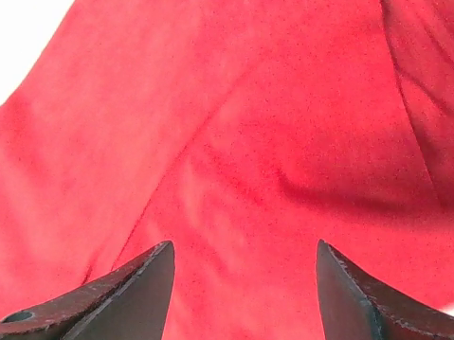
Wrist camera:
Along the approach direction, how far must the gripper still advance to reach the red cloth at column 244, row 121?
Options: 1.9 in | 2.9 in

2.9 in

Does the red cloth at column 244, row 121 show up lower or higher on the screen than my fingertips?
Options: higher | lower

higher

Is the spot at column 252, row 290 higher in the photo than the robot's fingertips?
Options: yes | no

no

